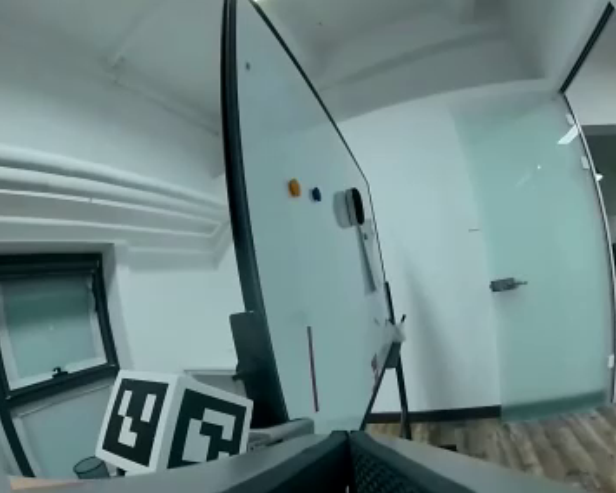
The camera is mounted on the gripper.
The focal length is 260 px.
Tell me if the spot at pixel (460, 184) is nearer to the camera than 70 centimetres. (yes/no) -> no
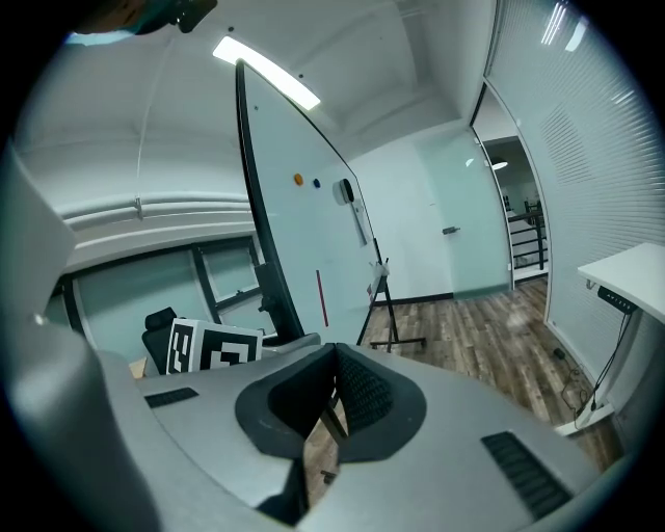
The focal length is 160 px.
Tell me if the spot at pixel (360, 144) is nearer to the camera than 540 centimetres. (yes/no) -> yes
